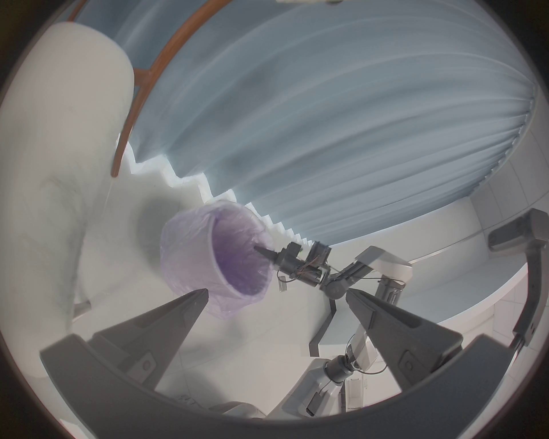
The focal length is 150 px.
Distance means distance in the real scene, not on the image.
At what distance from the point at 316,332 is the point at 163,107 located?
6.527 feet

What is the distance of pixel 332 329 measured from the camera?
1324 mm

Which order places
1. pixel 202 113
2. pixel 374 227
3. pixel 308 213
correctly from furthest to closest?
pixel 374 227 → pixel 308 213 → pixel 202 113

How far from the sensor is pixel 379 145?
553 mm

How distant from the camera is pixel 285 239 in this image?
4.367 feet

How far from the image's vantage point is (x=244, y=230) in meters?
0.40

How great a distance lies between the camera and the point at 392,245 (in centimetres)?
179.4

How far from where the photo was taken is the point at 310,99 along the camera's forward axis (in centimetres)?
38.8

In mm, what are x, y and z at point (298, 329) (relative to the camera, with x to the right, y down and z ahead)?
(198, 905, 1044)

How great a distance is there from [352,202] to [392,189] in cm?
32.3

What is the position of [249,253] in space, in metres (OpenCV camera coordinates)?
(-0.073, 0.097, 0.414)

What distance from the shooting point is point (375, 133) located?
1.722 feet

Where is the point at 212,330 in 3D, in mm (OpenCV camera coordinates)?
(-254, 449, 486)

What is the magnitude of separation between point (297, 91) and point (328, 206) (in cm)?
85.7

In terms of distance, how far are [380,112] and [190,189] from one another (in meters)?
0.86

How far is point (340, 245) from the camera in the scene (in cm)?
219.5

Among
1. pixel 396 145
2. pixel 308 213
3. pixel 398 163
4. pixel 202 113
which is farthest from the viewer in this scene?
pixel 308 213

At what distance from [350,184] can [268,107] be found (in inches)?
27.47

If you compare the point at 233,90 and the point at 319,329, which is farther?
the point at 319,329

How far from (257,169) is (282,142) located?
0.481 feet

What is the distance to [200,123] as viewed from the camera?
1.340 ft

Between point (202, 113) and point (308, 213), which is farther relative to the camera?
point (308, 213)
